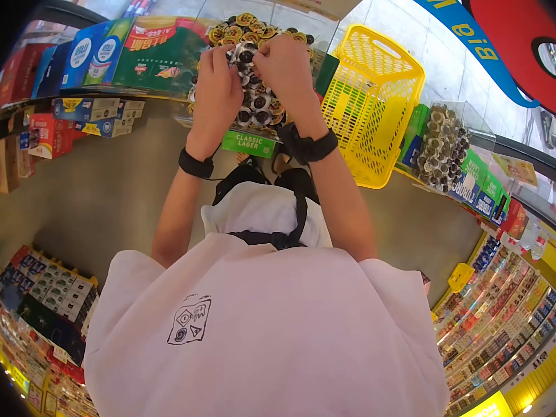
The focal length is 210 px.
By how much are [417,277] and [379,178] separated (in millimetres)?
414

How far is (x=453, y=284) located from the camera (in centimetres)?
193.8

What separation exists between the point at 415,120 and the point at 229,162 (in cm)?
111.7

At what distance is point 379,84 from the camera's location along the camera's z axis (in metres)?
0.660

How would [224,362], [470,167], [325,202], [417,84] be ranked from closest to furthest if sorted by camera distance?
[224,362] → [325,202] → [417,84] → [470,167]

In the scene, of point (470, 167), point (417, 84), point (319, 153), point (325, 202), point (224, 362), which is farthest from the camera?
point (470, 167)

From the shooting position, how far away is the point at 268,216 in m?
0.417

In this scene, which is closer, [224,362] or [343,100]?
[224,362]

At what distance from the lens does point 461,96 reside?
1191 millimetres

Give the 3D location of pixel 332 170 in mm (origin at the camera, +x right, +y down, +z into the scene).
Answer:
(82, -58, 313)

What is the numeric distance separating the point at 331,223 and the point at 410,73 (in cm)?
62.9

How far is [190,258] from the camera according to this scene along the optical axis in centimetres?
26.4

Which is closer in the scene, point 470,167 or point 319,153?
point 319,153

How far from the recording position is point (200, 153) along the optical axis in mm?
307

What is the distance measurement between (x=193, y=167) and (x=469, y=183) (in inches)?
38.79

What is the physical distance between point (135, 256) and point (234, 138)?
94.3 cm

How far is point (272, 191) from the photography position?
1.574 ft

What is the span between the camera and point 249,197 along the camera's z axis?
1.531 feet

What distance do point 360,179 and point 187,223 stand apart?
21.36 inches

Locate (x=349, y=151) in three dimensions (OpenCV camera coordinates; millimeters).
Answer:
(283, -231, 798)

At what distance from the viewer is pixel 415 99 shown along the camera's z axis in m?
0.502

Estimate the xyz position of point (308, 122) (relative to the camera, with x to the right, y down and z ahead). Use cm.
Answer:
(3.8, -11.0, 25.6)

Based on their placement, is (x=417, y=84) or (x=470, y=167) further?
(x=470, y=167)
